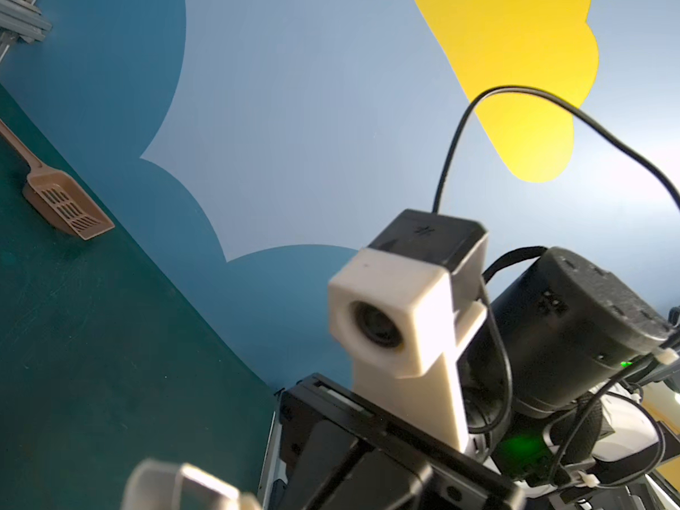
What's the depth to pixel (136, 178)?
approximately 22.9 inches
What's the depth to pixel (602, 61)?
approximately 23.4 inches
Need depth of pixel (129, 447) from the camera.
approximately 12.9 inches
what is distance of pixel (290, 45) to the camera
approximately 22.0 inches
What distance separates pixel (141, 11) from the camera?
approximately 20.9 inches
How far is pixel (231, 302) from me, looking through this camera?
approximately 25.4 inches
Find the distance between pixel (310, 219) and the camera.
approximately 24.4 inches
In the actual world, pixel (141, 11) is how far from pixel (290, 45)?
approximately 8.4 inches
